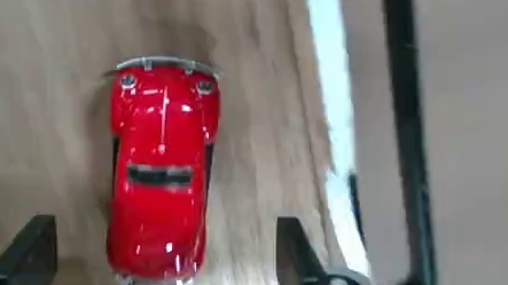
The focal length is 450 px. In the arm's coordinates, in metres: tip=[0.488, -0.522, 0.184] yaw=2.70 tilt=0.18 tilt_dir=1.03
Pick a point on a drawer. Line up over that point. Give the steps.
Drawer: pixel (40, 66)
Going straight down, the gripper lands at: (170, 219)
Gap right in the picture ≈ -0.059 m
Gap up in the picture ≈ 0.046 m
Picture right, in the arm's axes = (cos(yaw), sin(yaw)) = (cos(2.70), sin(2.70)) = (-0.904, 0.427)
Picture up, in the arm's axes = (-sin(yaw), cos(yaw)) = (-0.427, -0.904)
Move = gap right × picture right + gap up × picture up = -0.059 × (-0.904, 0.427) + 0.046 × (-0.427, -0.904) = (0.034, -0.067) m
New position = tip + move = (0.488, -0.522) + (0.034, -0.067) = (0.522, -0.589) m
Length of the move = √(0.034² + (-0.067)²) = 0.075 m
Lined up already (within 0.02 m)? 0.075 ≥ 0.02, so no
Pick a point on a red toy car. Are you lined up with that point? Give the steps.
Red toy car: pixel (162, 182)
Going straight down, the gripper lands at: (170, 219)
Gap right in the picture ≈ -0.003 m
Gap up in the picture ≈ 0.014 m
Picture right, in the arm's axes = (cos(yaw), sin(yaw)) = (cos(2.70), sin(2.70)) = (-0.904, 0.427)
Picture up, in the arm's axes = (-sin(yaw), cos(yaw)) = (-0.427, -0.904)
Move = gap right × picture right + gap up × picture up = -0.003 × (-0.904, 0.427) + 0.014 × (-0.427, -0.904) = (-0.003, -0.014) m
New position = tip + move = (0.488, -0.522) + (-0.003, -0.014) = (0.485, -0.536) m
Length of the move = √((-0.003)² + (-0.014)²) = 0.014 m
Lined up (within 0.02 m)? 0.014 < 0.02, so yes
